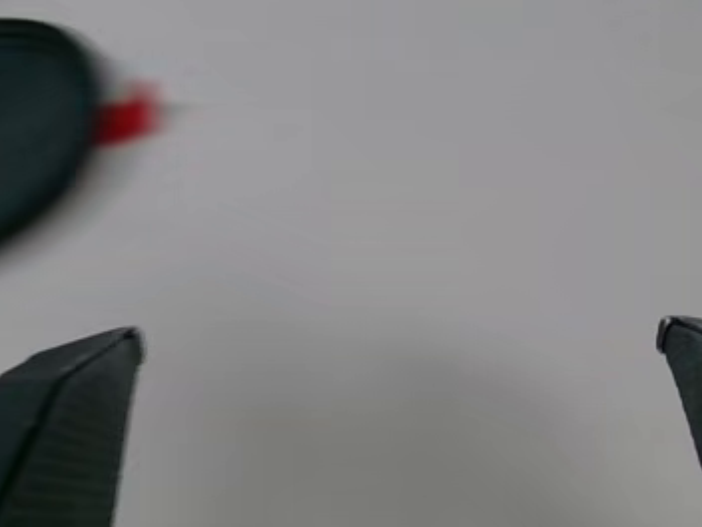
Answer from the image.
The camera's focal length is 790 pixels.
What's the depth to pixel x=22, y=382? I need it in centimetres. Just the number.
Answer: 7.7
how about pixel x=106, y=112, is it farther than 20 cm from the camera
(Y/N)
Answer: Y
Compare pixel x=675, y=342 with pixel x=74, y=442: which one is closer to the camera?
Answer: pixel x=74, y=442
Which of pixel x=699, y=390 or pixel x=80, y=516 is the shorter distance from the camera?
Answer: pixel x=80, y=516
